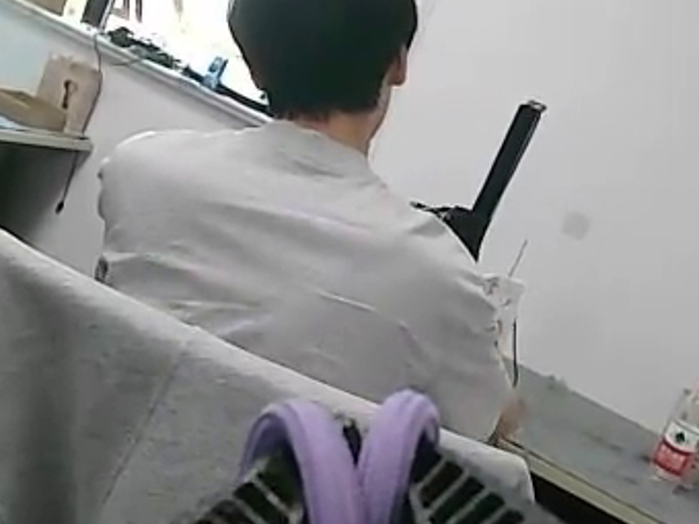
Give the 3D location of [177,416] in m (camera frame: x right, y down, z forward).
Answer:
(-0.114, 0.103, 0.636)

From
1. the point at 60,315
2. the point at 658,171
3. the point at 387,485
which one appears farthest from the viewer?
the point at 658,171

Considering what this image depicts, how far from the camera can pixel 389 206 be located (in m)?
0.87

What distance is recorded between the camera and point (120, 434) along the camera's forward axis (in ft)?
2.11

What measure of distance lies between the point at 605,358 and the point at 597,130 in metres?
0.53

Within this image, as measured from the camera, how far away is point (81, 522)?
65.8 centimetres

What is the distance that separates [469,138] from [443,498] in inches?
84.60

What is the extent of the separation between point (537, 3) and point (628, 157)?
0.42m

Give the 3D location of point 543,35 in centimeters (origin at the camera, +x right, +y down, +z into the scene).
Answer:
(45.3, -52.9, 214.3)

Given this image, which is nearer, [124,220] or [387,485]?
[387,485]

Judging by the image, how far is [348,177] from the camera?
0.89 meters

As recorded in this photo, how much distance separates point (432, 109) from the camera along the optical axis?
89.01 inches

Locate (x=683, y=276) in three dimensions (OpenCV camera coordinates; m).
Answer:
(0.753, 0.032, 2.027)

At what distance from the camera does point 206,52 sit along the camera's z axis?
103.87 inches

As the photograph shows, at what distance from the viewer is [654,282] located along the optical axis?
2.05 meters

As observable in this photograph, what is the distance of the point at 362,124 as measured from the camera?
37.22 inches

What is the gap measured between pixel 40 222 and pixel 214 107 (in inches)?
23.76

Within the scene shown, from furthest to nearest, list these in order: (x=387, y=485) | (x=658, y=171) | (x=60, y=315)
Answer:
(x=658, y=171) > (x=60, y=315) > (x=387, y=485)

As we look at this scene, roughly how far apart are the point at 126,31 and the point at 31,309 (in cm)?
218.6

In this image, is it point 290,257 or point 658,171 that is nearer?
point 290,257

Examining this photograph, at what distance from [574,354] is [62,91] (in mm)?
1569

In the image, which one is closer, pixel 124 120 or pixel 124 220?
pixel 124 220

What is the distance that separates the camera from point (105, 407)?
64.4 cm
